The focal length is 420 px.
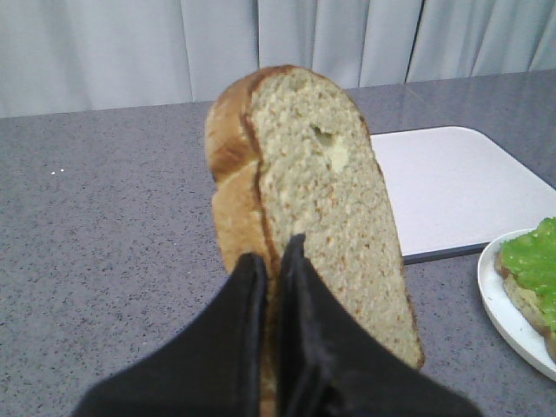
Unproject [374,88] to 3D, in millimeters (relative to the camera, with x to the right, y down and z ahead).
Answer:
(176, -185, 781)

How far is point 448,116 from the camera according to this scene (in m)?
0.69

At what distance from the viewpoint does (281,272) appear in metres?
0.12

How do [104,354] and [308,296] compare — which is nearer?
[308,296]

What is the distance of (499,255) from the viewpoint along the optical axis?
0.40 meters

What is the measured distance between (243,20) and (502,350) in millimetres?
557

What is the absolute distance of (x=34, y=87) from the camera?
652mm

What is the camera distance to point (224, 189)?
0.422ft

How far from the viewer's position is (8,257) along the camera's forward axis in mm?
421

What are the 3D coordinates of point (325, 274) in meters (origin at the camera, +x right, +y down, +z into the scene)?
(0.015, 0.028, 0.140)

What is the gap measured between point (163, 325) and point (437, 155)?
16.04 inches

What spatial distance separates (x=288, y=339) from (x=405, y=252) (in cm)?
34.8

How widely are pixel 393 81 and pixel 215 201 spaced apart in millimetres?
732

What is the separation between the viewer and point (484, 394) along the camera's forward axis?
312 millimetres

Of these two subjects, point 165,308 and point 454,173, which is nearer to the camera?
point 165,308

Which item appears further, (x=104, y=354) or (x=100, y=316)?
(x=100, y=316)

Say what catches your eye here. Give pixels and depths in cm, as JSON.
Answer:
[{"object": "lettuce", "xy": [534, 261], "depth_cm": 37.5}, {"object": "bread", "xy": [321, 200], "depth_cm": 14.7}, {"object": "plate", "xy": [504, 300], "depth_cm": 37.8}]

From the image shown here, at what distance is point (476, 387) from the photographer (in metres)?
0.32
